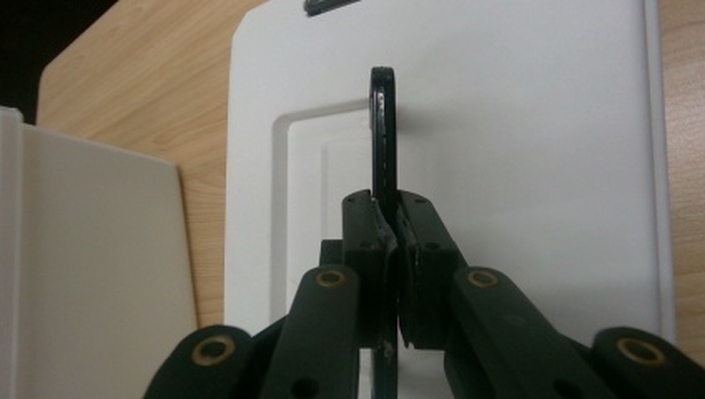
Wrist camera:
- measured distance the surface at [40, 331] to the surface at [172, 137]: 19.6 centimetres
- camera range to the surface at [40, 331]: 20.0 centimetres
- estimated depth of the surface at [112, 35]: 44.2 centimetres
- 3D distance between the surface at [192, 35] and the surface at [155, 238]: 20.0 centimetres
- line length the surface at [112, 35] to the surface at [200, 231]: 31.6 centimetres
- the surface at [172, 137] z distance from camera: 34.3 centimetres
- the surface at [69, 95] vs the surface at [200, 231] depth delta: 18.6 centimetres
